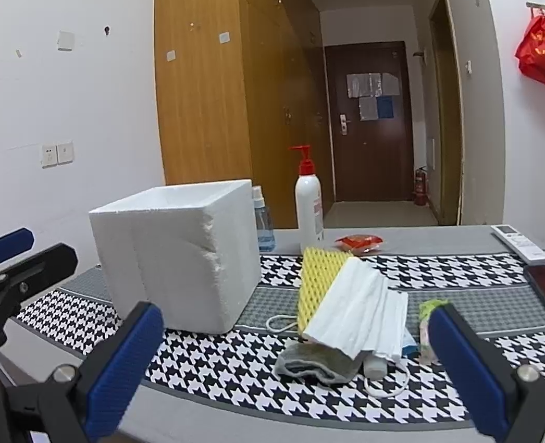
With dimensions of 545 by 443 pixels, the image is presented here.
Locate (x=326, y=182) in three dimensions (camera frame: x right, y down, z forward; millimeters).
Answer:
(628, -454, 3643)

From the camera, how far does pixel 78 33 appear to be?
44.04 inches

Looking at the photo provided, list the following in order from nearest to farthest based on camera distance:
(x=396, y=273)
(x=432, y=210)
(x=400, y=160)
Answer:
(x=396, y=273) → (x=432, y=210) → (x=400, y=160)

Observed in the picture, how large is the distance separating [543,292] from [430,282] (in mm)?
173

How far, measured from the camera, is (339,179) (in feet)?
13.219

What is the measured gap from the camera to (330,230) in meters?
0.710

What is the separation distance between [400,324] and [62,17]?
5.484 feet

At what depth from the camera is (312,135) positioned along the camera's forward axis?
3026mm

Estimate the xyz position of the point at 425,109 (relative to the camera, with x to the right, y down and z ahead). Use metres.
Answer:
(1.789, -1.314, 3.280)

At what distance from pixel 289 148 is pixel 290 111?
0.293m

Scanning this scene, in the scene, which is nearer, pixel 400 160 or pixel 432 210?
pixel 432 210

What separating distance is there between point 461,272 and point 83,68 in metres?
1.633

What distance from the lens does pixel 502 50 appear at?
3.229ft

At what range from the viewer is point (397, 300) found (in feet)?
1.143

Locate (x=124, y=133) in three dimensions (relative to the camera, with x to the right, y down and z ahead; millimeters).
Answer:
(-787, -456, 1511)

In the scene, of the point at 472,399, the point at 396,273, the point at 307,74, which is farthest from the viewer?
the point at 307,74

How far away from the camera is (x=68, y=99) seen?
115.0cm

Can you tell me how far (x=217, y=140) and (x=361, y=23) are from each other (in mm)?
2995

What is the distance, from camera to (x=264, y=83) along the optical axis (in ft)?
5.946

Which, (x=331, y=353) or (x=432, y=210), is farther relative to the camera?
(x=432, y=210)

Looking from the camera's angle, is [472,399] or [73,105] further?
[73,105]

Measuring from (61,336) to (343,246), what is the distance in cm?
50.5

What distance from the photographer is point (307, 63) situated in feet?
9.405
